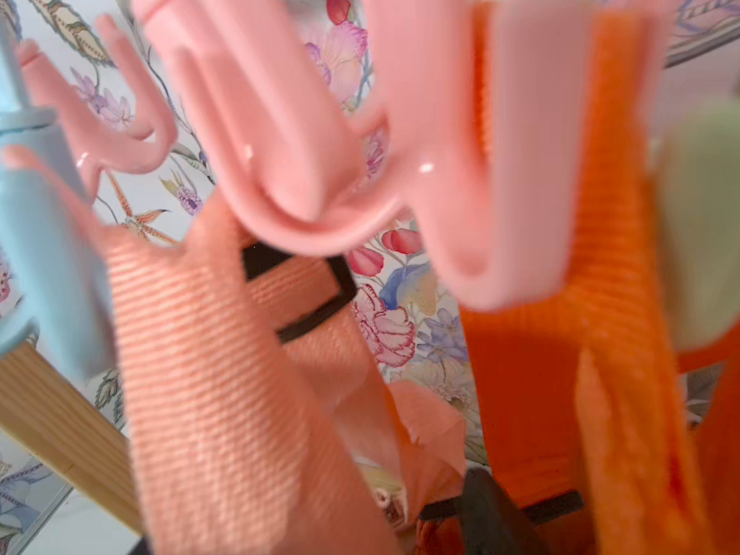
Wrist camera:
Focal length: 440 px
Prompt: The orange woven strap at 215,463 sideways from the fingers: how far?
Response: left: 17mm

